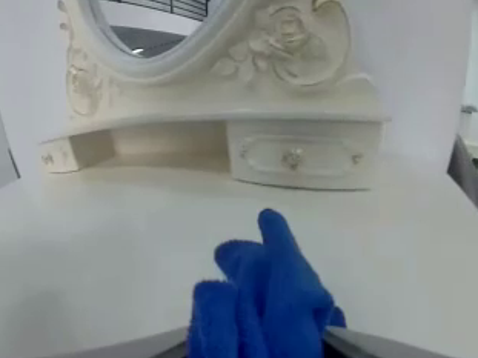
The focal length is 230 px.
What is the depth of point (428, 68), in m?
0.27
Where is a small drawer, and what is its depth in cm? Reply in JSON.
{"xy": [315, 155], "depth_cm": 23.7}
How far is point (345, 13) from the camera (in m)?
0.24
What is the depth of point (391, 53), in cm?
26.9
